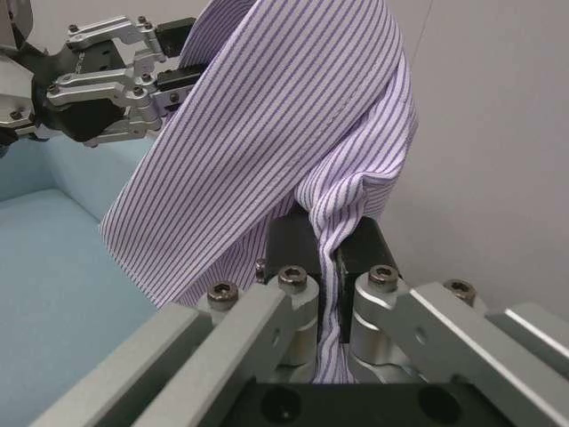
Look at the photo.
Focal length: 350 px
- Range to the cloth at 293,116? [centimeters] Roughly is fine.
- Approximately 17 cm.
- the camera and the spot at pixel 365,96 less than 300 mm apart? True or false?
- True.
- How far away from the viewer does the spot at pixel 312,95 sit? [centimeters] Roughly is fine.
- It's 16 cm away.
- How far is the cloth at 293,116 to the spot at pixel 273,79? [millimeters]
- approx 20 mm
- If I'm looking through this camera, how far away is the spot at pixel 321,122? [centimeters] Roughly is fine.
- 16 cm, roughly.
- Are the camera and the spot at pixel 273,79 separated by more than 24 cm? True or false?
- False.
